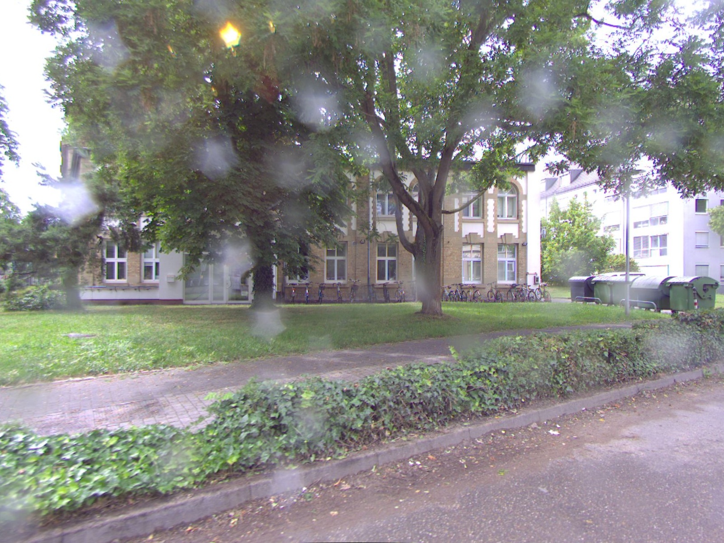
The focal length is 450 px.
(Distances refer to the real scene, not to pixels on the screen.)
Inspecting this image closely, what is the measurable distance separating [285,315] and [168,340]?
4.86 m

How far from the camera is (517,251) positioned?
85.7 feet

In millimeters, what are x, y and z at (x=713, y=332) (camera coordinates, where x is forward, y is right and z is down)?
(7500, 5869, 989)

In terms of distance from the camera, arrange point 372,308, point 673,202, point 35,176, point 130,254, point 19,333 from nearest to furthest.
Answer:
point 19,333 < point 372,308 < point 35,176 < point 130,254 < point 673,202

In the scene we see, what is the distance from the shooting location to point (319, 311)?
13.3 metres

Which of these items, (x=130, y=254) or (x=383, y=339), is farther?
(x=130, y=254)

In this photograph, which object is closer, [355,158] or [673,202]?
[355,158]

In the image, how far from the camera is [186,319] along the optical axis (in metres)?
12.6

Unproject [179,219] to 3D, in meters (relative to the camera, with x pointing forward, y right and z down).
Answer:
(10.91, -4.49, -1.23)

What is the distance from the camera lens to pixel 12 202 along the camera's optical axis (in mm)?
66760

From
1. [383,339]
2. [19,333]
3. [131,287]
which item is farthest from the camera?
[131,287]

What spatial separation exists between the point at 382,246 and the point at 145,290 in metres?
14.2

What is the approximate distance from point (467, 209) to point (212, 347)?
831 inches

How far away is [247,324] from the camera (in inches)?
415

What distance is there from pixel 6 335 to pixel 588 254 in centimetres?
4068

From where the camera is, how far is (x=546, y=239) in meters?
39.3

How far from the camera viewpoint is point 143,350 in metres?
6.92

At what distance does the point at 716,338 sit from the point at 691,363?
1177 millimetres

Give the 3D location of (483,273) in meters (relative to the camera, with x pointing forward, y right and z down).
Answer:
(25.85, 7.03, 0.15)

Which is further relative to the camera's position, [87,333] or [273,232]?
[273,232]

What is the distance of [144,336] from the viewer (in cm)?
865

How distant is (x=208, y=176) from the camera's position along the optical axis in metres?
11.9

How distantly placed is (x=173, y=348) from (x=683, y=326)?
8.02 metres
